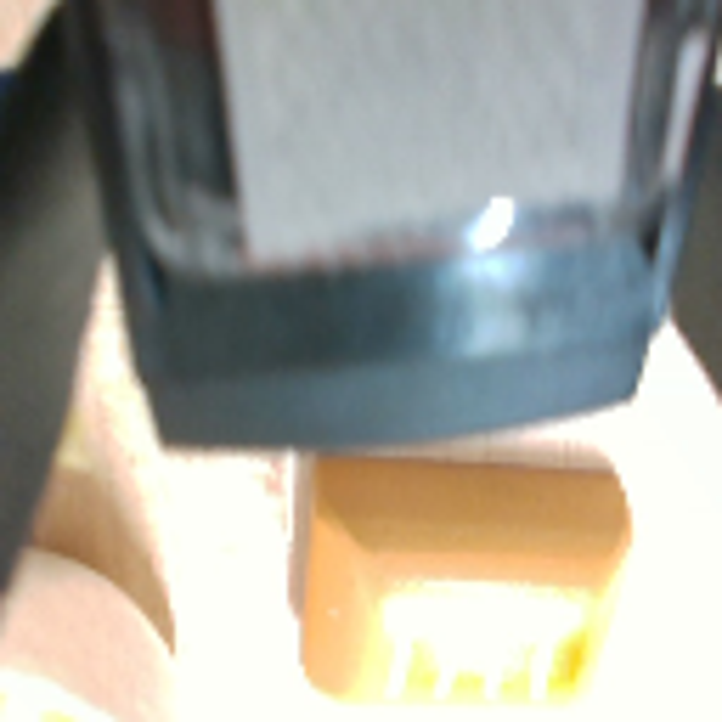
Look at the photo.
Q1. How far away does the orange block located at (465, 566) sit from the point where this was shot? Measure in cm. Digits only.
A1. 17.9

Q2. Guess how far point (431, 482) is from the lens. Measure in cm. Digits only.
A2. 18.8

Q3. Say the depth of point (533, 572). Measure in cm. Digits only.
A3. 18.0

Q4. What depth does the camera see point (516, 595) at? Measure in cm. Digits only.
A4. 18.0

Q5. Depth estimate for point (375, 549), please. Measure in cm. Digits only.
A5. 17.8

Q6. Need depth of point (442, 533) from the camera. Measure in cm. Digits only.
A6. 18.1

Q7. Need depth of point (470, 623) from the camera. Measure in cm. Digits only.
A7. 18.2

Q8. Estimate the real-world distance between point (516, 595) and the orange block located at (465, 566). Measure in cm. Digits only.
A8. 1.4

